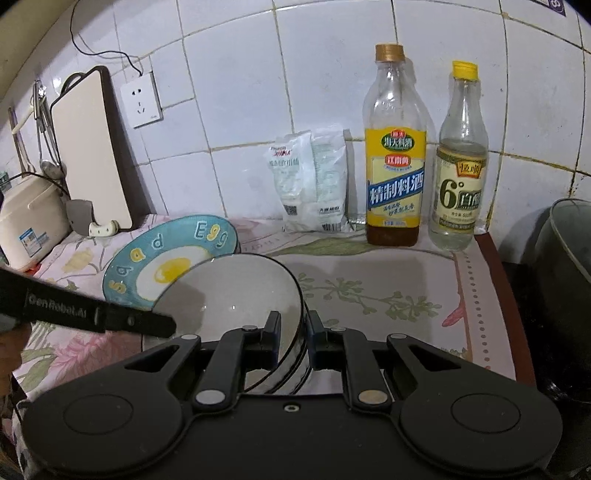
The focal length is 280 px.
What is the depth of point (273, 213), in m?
0.442
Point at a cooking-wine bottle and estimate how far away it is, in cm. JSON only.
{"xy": [394, 162], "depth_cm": 28.0}
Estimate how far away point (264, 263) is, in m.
0.174
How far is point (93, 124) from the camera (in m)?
0.396
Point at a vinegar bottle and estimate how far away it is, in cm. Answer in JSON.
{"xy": [460, 166], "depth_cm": 25.4}
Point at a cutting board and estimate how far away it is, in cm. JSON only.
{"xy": [86, 151], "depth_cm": 43.7}
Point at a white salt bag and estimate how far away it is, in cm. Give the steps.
Location: (312, 184)
Edge pixels: (303, 132), (319, 231)
Size in pixels = sqrt((319 - 303)^2 + (231 - 132)^2) = 100 px
True size: about 13.4 cm
Depth = focal length * true size / size in pixels = 280 * 13.4 / 100 = 37.5 cm
